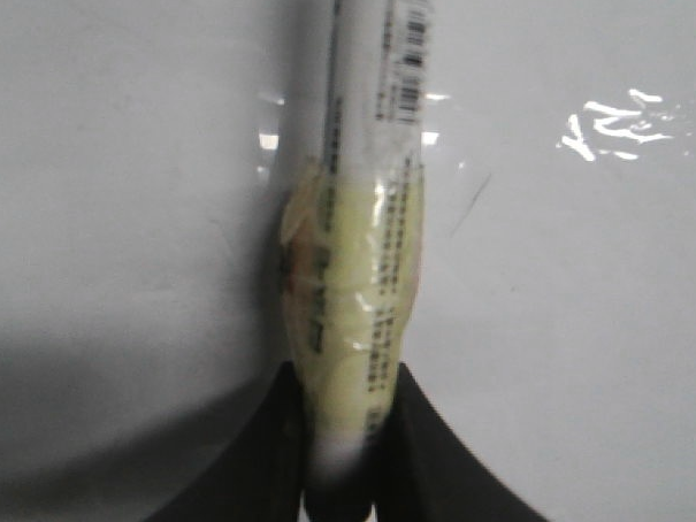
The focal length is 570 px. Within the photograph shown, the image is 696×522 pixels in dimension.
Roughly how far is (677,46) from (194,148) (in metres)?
0.112

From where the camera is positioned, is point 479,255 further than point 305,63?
Yes

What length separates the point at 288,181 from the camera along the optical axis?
119 millimetres

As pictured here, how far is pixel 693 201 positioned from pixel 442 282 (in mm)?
69

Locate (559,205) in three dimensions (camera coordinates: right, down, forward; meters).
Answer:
(0.051, -0.013, 0.137)

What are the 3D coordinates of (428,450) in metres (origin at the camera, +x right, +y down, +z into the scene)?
(0.011, 0.027, 0.082)

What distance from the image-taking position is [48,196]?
4.36 inches

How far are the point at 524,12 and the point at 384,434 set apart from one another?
0.091m

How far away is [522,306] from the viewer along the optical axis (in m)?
0.143

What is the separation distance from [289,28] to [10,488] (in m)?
0.115

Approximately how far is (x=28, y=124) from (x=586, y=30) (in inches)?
4.61

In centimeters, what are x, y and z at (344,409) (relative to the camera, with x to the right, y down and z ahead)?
(-0.1, 2.4, 9.3)

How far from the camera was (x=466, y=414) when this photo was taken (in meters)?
0.149

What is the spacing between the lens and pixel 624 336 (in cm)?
15.3

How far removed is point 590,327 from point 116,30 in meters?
0.130

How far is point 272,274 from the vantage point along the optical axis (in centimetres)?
12.5

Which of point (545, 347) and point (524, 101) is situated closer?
point (524, 101)

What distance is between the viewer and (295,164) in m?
0.119

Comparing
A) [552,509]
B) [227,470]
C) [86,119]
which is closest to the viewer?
[227,470]

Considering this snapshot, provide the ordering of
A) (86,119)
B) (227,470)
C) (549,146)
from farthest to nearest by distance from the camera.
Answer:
(549,146)
(86,119)
(227,470)

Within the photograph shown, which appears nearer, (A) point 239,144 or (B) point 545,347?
(A) point 239,144

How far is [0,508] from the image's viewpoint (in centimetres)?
12.7

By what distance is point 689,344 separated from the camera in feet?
0.524
